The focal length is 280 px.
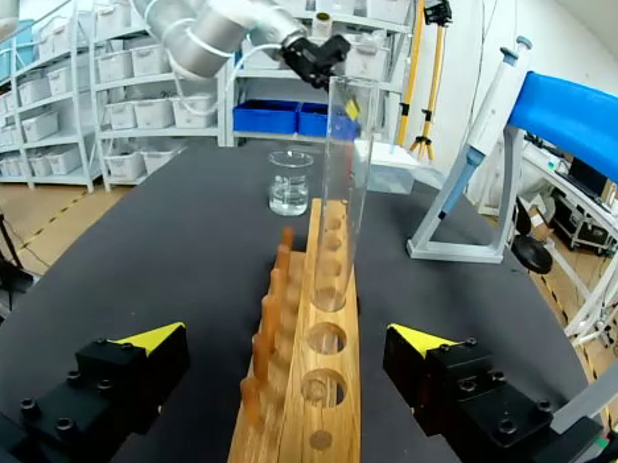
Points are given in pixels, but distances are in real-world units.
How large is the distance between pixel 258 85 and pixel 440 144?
1.673 meters

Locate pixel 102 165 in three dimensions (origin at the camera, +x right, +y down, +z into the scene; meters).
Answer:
(-1.772, -0.576, 1.878)

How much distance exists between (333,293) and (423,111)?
1950 millimetres

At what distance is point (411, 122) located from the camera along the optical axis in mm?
2112

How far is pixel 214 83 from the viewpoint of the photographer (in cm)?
198.6

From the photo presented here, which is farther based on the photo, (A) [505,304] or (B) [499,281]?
(B) [499,281]

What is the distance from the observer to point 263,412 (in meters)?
0.162

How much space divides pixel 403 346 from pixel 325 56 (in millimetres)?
495

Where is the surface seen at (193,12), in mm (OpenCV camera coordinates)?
(-203, -407, 363)

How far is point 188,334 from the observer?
0.733 ft

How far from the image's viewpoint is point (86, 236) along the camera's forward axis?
0.316m

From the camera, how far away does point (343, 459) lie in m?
0.085

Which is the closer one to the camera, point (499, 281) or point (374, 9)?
point (499, 281)

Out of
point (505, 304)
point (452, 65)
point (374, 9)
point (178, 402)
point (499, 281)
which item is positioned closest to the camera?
point (178, 402)

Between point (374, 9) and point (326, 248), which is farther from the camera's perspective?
point (374, 9)

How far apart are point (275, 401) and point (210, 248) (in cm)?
21.6

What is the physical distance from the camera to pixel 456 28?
1648mm

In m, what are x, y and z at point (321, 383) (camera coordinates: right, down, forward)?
(0.011, 0.113, 0.187)

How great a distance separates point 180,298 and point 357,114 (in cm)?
24.3

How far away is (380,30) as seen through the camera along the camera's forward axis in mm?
1262

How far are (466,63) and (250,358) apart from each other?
2659mm

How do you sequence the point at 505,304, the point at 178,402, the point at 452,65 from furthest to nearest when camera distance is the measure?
the point at 452,65, the point at 505,304, the point at 178,402

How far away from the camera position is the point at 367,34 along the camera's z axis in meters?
1.289
